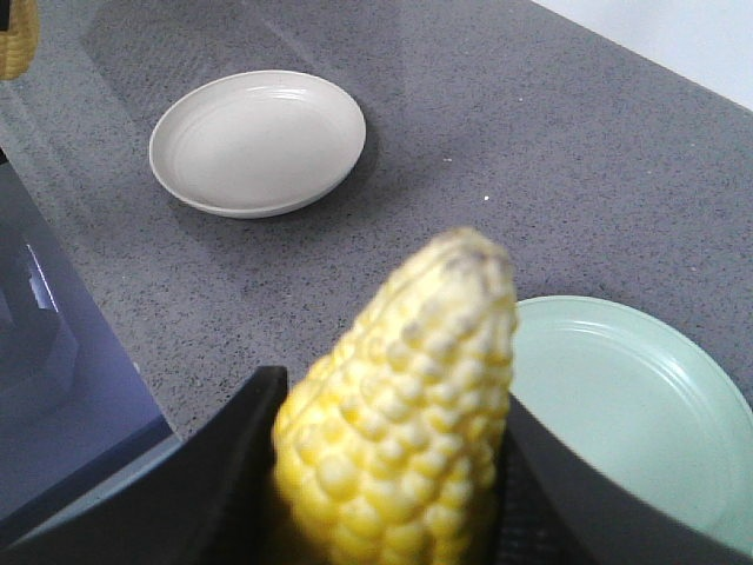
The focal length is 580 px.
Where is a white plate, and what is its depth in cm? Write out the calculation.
Location: (254, 144)
Edge pixels: (150, 144), (362, 144)
Size in pixels = 362 - 150 = 212 px
Physical size ~ 19.2 cm
Distance from the camera = focal length * physical size / size in pixels = 580 * 19.2 / 212 = 52.5 cm
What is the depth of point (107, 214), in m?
0.515
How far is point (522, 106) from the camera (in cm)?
58.8
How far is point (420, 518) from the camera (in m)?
0.077
